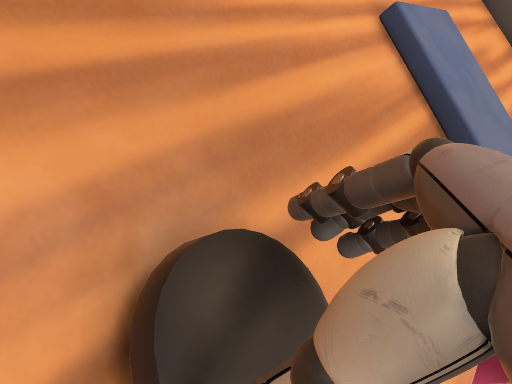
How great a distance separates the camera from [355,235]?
0.183 meters

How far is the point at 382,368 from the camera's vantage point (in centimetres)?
7.8

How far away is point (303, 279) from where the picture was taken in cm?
17.6

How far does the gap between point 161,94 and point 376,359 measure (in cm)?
17.2

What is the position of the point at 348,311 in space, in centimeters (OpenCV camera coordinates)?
(1.8, 2.3, 8.3)

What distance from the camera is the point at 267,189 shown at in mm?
235

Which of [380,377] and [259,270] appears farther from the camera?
[259,270]

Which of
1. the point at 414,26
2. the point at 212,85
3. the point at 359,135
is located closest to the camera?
the point at 212,85

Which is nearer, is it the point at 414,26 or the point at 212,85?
the point at 212,85

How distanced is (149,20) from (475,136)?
1.062 ft

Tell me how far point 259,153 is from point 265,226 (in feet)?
0.146

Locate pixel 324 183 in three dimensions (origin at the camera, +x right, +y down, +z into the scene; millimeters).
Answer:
(43, -5, 269)

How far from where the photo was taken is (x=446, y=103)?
0.418 meters

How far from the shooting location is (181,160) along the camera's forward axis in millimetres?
205

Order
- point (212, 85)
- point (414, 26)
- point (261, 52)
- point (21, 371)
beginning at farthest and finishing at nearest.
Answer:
point (414, 26), point (261, 52), point (212, 85), point (21, 371)

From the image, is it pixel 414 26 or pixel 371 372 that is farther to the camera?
pixel 414 26

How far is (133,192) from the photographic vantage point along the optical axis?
182 millimetres

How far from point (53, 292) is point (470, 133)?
39.1cm

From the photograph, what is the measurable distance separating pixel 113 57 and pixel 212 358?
0.146 m

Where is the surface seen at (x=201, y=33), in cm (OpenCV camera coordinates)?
(-3.2, -9.4, 25.3)

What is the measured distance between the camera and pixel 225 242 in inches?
6.46

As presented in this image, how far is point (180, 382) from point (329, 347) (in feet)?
0.217

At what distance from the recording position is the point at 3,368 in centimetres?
13.0
